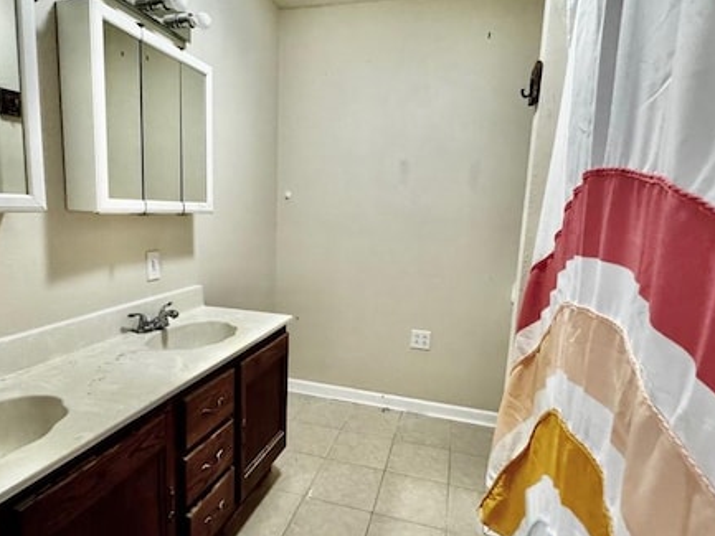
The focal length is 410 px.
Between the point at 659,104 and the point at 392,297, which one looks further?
the point at 392,297

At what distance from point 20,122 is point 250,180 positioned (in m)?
1.38

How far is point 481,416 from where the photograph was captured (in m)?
2.62

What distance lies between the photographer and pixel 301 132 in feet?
8.88

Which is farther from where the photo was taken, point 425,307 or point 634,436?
point 425,307

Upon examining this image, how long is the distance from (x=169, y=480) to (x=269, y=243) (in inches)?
70.9

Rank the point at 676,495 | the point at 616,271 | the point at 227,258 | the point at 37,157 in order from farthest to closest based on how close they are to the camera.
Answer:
1. the point at 227,258
2. the point at 37,157
3. the point at 616,271
4. the point at 676,495

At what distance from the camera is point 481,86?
240 centimetres

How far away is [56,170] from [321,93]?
1.75 meters

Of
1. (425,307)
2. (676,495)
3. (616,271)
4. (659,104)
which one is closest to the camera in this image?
(676,495)

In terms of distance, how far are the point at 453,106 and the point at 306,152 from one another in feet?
3.13

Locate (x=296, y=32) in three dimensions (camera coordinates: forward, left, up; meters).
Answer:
(2.63, 0.40, 1.51)

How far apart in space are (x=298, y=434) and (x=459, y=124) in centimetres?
206

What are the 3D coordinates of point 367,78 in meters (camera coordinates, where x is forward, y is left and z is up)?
(2.56, -0.05, 1.17)

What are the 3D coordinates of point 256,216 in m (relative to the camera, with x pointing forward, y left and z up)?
(2.56, 0.64, 0.32)

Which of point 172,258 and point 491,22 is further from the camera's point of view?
point 491,22

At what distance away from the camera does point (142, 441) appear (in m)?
1.02

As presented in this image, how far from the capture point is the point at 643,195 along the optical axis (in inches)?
30.4

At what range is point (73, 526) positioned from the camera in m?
0.83

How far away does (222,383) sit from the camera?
1.36 m

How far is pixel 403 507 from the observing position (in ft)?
6.07

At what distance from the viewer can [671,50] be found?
2.28 ft

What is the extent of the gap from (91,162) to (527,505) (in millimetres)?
1759
